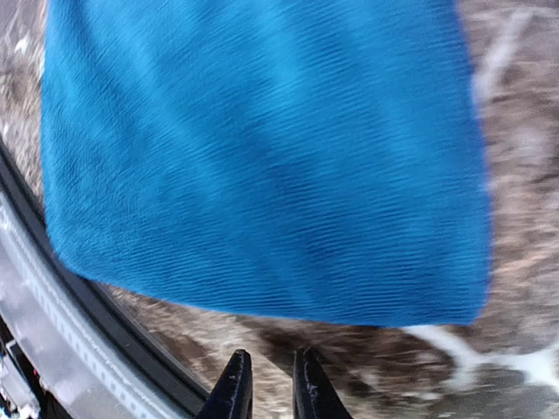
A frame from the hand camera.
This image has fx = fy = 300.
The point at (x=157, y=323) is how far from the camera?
12.5 cm

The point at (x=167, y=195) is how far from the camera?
8.6 cm

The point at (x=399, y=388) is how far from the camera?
8.1 cm

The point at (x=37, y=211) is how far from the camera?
16.0 cm

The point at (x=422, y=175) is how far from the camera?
6.1 cm

